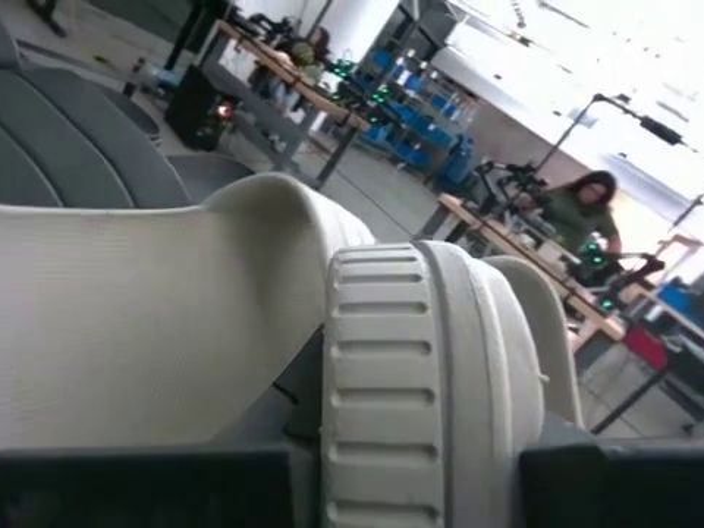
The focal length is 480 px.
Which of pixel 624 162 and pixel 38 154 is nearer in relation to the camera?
pixel 38 154

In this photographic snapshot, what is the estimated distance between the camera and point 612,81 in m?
4.302

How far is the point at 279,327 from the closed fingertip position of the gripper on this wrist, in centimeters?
6.4

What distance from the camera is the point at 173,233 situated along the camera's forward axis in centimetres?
16.4

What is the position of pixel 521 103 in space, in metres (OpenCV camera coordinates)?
(1.629, -1.548, 4.627)

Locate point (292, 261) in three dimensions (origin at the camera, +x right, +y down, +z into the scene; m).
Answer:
(-0.021, -0.001, 0.163)

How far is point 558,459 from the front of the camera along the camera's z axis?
4.4cm

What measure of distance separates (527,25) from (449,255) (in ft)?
17.369

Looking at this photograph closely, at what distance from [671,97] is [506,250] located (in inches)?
99.55

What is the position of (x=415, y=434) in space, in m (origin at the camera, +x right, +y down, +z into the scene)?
(0.009, 0.023, 0.064)

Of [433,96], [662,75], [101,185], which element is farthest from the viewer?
[433,96]

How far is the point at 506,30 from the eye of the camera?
4650 mm

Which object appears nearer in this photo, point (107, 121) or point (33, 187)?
point (33, 187)

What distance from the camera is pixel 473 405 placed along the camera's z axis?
0.066 meters

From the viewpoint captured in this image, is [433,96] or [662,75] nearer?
[662,75]

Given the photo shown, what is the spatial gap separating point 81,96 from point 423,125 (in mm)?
4966

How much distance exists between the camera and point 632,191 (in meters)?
4.284

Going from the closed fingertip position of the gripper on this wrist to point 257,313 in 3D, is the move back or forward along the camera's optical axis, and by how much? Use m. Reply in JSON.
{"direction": "forward", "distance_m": 0.058}

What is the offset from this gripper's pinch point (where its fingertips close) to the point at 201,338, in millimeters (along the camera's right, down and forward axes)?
(-58, 7, 50)

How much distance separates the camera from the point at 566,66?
174.67 inches

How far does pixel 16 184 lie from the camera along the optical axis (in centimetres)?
14.7

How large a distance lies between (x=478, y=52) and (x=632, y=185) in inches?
76.02

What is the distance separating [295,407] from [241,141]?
4040mm

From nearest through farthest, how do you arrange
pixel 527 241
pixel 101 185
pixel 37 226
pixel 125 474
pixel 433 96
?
pixel 125 474
pixel 37 226
pixel 101 185
pixel 527 241
pixel 433 96

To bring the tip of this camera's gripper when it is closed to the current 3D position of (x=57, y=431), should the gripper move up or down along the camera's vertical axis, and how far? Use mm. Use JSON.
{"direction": "down", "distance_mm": 30}

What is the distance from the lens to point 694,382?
2580 mm

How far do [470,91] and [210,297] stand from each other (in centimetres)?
511.9
